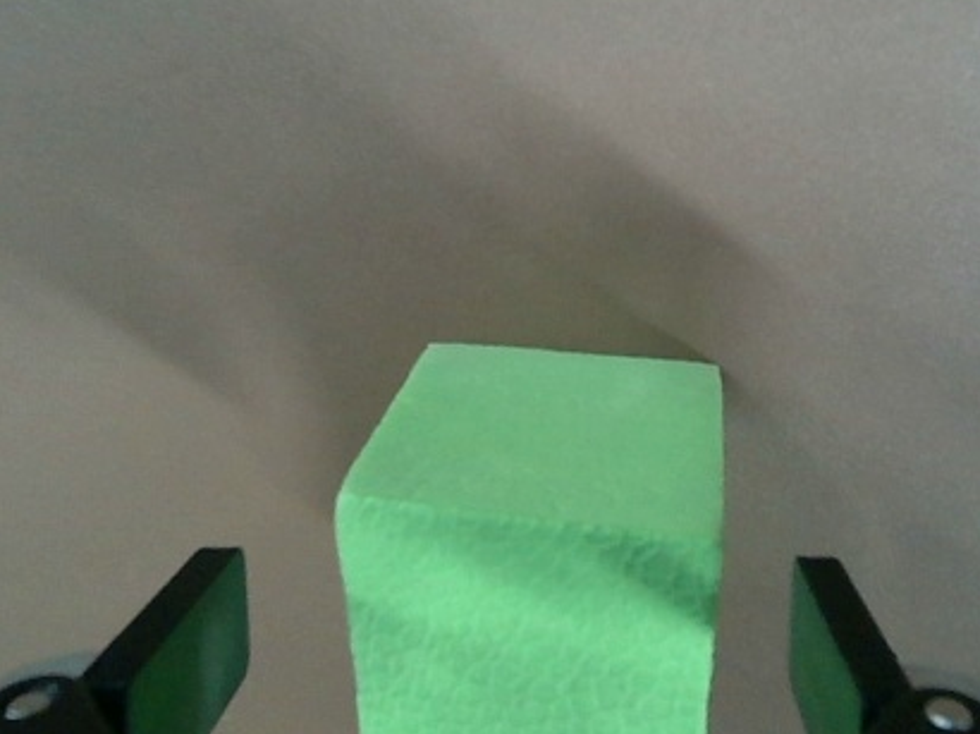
Does the hand have to go higher or lower in its camera image to point at the green block located at (536, 565)? Use a full sentence.

Per the wrist feed, pointing the jaws at the green block located at (536, 565) needs a move up.

Please report the left/right offset of the green block located at (536, 565) from the gripper. Use a full sentence.

The arm's lateral step to align the jaws with the green block located at (536, 565) is 0.004 m right.

